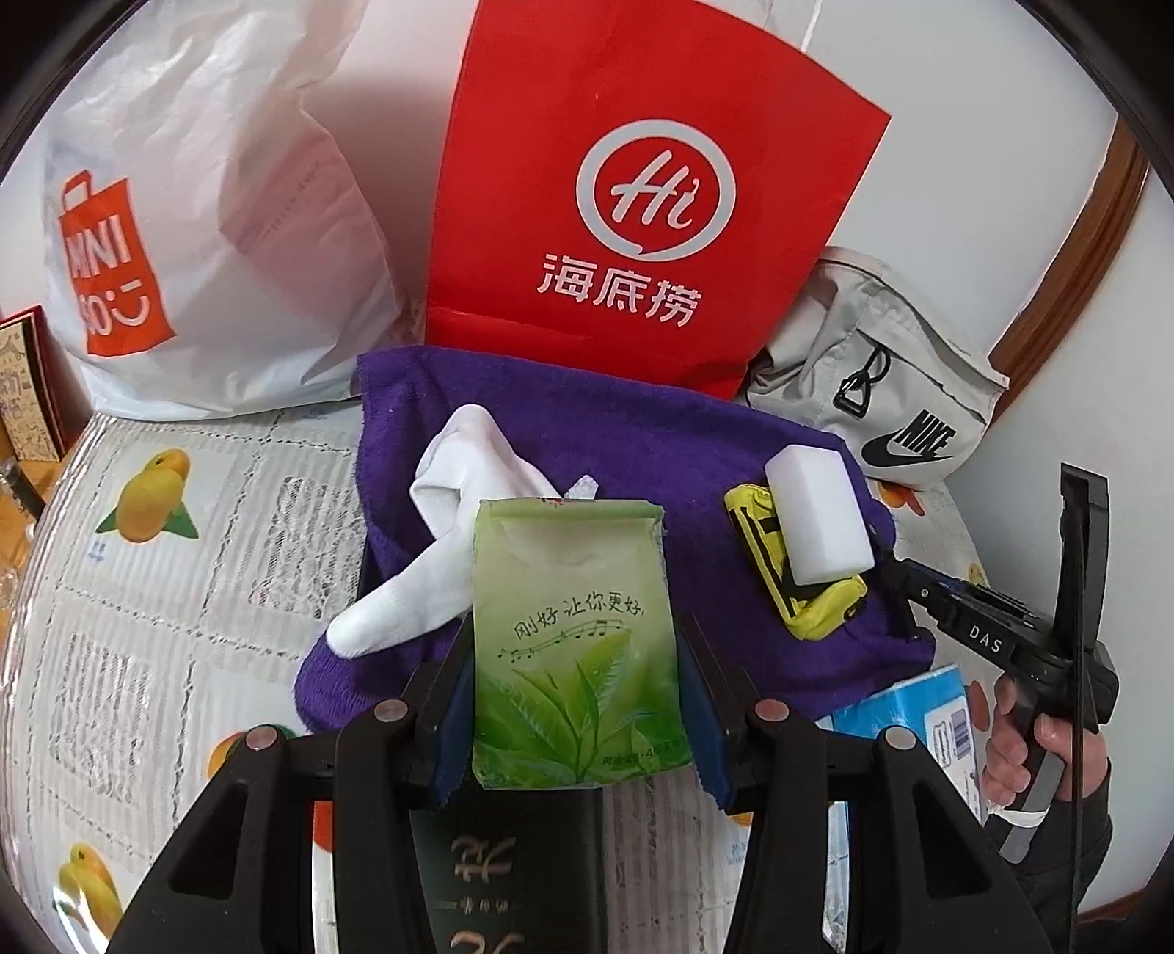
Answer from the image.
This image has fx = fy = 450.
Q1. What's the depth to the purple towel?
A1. Roughly 11.8 in.

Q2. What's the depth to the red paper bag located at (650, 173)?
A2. Roughly 7.1 in.

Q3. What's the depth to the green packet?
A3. Roughly 4.0 in.

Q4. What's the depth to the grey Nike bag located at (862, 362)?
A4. Roughly 11.6 in.

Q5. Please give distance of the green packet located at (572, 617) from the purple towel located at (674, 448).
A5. ~8.7 in

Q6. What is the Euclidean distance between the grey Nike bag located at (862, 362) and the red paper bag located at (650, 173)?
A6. Estimated: 8.9 in.

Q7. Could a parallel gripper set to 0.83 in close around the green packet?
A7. No.

